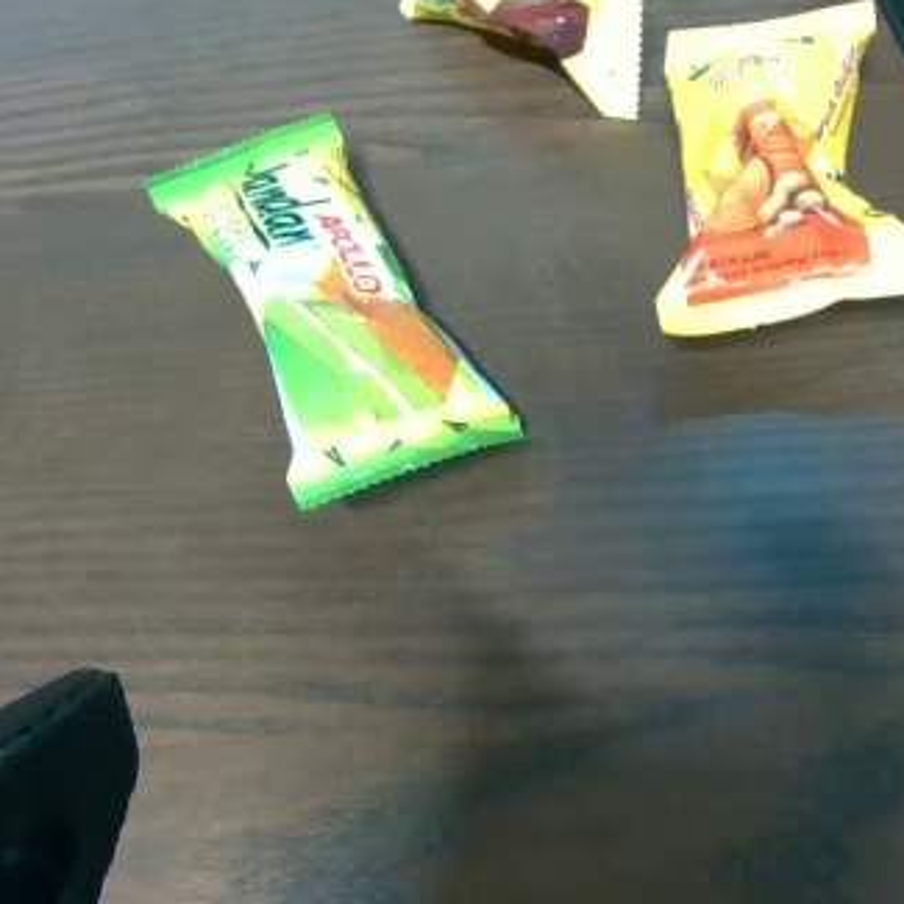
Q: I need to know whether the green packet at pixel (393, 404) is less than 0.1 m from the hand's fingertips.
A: No.
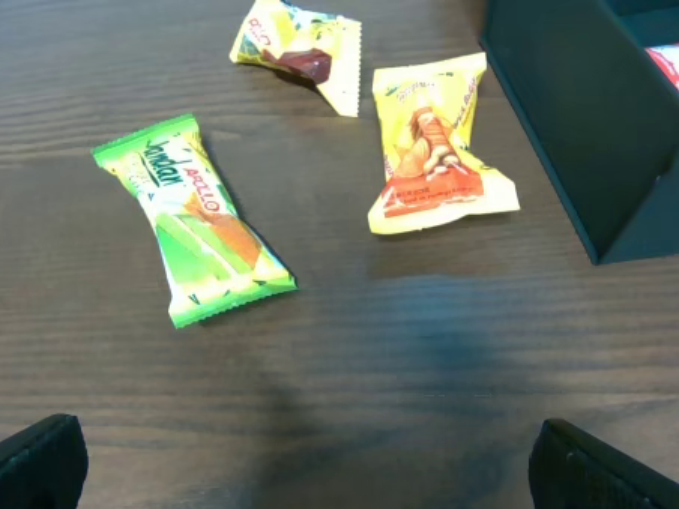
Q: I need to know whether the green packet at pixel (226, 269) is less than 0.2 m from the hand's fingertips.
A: Yes.
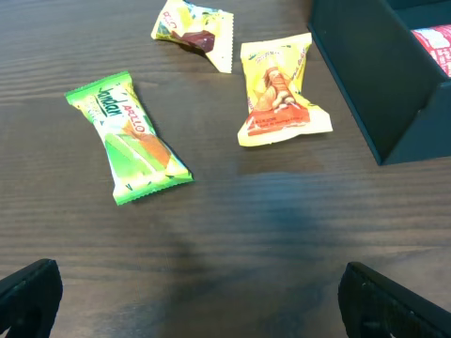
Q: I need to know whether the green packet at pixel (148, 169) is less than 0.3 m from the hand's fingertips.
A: Yes.
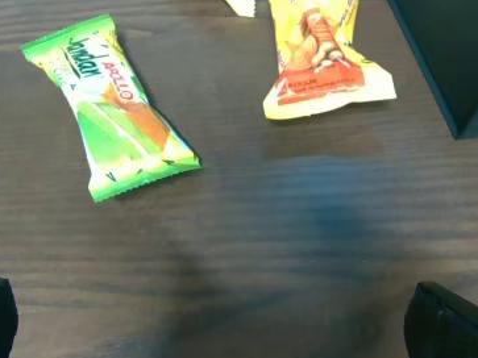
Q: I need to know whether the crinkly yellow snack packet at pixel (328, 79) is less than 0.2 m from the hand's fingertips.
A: Yes.
